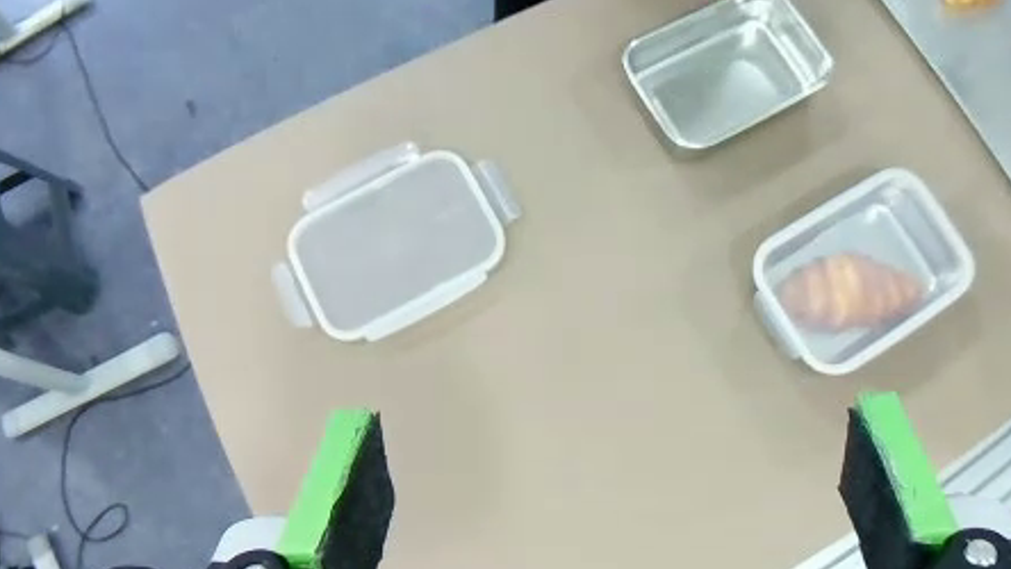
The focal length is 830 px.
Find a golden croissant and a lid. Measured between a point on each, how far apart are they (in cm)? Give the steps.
Golden croissant: at (836, 294), depth ≈ 72.0 cm
Lid: at (397, 237), depth ≈ 74.2 cm
Gap in the image plane ≈ 40.2 cm
Depth gap = 74.2 − 72.0 = 2.2 cm
Straight-line distance = √(gap in the image plane² + depth gap²) = √(40.2² + 2.2²) = 40.3 cm
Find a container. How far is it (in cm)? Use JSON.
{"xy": [886, 217], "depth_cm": 77.3}
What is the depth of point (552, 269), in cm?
74.4
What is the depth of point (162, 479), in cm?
147.3
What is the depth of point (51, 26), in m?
1.806
